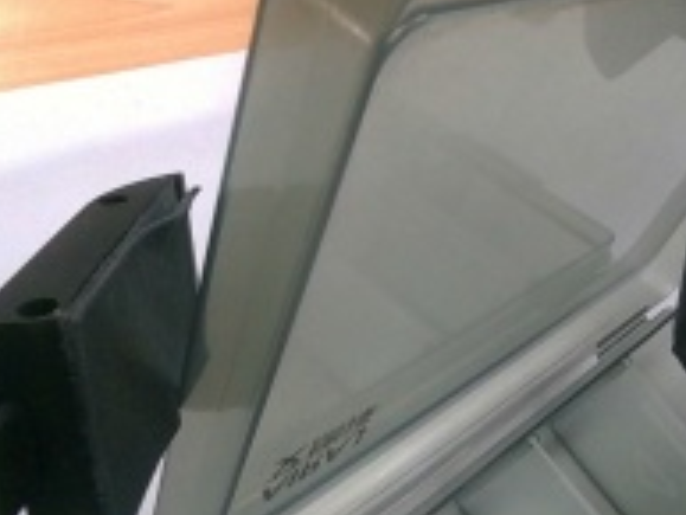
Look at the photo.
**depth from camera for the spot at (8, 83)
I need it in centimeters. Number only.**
29

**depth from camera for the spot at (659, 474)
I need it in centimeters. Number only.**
22

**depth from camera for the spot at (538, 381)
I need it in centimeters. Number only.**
21

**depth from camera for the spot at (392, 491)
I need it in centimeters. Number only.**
17

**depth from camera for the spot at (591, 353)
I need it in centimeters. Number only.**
22

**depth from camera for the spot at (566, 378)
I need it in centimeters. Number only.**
21

